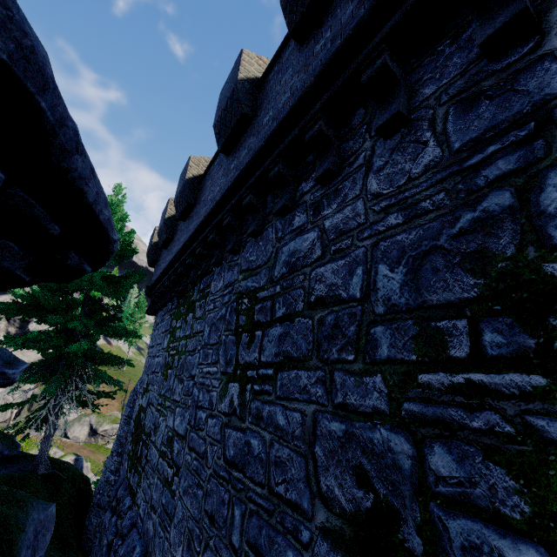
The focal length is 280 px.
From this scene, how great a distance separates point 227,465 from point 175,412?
3422 millimetres

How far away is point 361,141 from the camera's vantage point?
3.45m

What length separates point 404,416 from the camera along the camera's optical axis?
2.16 m

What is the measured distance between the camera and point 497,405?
170 cm

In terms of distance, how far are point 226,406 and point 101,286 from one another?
10332mm

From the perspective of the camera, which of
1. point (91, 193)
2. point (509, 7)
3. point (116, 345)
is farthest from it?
point (116, 345)

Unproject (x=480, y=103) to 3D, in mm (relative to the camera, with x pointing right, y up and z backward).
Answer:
(1646, 1427, -2266)

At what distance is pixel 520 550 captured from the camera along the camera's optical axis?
4.81ft

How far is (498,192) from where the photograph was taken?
1990 mm

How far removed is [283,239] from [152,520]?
7.21m

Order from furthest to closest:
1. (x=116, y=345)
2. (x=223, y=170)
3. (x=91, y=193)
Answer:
(x=116, y=345), (x=223, y=170), (x=91, y=193)

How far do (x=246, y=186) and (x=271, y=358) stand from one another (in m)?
3.29

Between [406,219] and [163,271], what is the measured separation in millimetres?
10536

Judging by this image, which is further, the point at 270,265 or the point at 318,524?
the point at 270,265

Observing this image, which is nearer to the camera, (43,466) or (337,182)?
(337,182)

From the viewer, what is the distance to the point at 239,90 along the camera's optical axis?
582 cm

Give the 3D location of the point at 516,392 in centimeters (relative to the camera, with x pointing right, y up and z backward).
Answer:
(140, -67, -164)

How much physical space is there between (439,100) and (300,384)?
3242mm

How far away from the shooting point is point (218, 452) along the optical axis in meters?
4.57

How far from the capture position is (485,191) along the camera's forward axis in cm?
207

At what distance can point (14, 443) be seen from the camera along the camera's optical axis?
11.8m

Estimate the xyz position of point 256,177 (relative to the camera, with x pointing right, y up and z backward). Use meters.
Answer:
(-0.41, 1.84, -5.09)

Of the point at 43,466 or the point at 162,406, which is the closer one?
the point at 162,406
